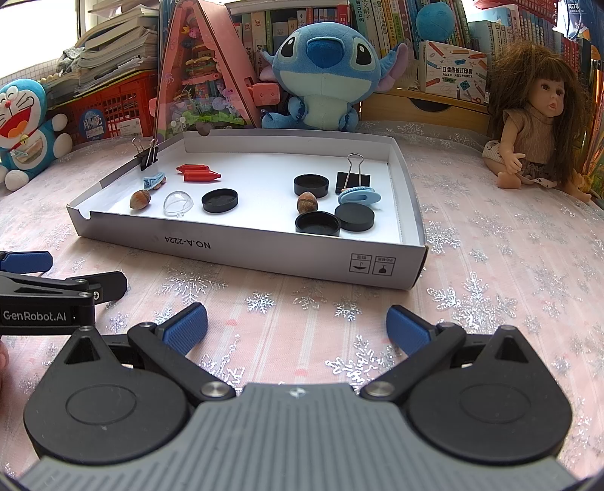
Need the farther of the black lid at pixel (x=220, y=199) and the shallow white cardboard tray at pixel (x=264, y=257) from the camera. black lid
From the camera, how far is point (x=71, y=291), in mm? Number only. 113
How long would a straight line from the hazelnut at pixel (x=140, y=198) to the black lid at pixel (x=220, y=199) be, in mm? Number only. 84
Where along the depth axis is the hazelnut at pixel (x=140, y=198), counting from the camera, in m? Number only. 0.245
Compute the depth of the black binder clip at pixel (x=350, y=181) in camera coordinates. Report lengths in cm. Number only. 26.8
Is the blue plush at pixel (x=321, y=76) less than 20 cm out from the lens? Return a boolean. false
